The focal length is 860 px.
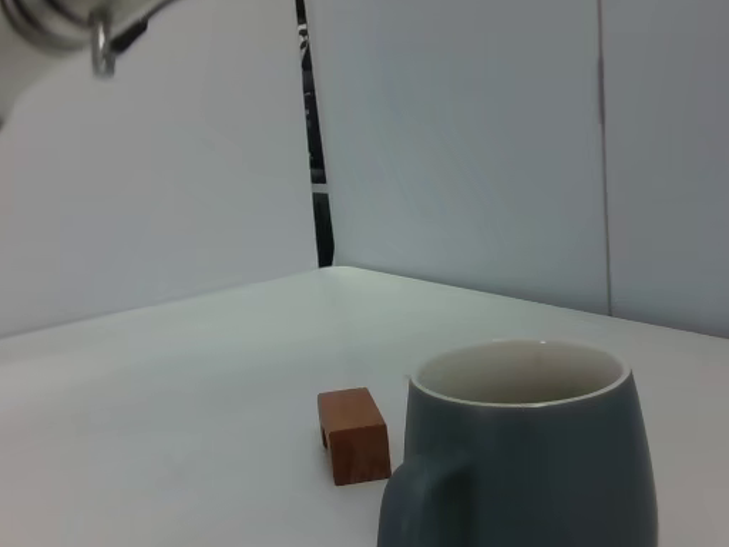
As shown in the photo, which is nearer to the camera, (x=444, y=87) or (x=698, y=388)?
(x=698, y=388)

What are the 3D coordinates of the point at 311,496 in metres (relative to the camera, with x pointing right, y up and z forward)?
(-0.027, -0.111, 0.427)

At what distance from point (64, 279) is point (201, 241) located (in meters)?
0.15

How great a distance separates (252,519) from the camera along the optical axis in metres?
0.41

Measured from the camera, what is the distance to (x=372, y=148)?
934 millimetres

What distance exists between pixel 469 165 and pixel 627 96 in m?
0.19

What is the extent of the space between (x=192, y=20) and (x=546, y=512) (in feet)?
2.41

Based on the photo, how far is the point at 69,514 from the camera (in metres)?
0.43

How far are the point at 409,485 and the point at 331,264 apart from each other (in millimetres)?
782

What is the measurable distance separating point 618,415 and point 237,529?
198 mm

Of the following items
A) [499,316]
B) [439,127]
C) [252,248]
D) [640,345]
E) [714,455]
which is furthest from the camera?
[252,248]

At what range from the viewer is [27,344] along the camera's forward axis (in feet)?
2.57

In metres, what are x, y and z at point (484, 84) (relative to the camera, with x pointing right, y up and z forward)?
(0.107, 0.168, 0.775)

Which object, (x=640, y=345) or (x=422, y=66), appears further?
(x=422, y=66)

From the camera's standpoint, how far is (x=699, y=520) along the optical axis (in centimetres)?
37.6

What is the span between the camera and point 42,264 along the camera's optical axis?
839 mm

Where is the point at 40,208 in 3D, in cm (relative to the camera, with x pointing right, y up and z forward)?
(-31.3, 6.3, 83.0)

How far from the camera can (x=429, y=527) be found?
0.28 m

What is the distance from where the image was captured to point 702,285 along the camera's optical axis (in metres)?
0.64

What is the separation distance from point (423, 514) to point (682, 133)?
17.54 inches

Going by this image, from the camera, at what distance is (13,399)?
624 millimetres

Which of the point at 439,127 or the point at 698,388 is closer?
the point at 698,388

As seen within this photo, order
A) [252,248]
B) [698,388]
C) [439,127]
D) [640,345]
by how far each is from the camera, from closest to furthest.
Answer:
[698,388], [640,345], [439,127], [252,248]
